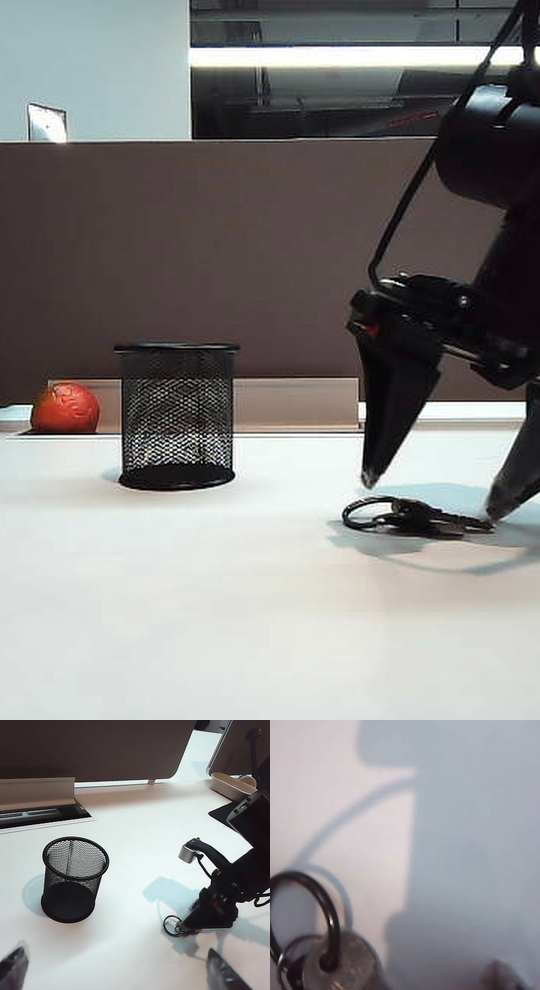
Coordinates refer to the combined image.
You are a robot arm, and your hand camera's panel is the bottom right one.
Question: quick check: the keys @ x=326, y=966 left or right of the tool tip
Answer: Left

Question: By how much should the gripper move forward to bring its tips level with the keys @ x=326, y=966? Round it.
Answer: 0.01 m

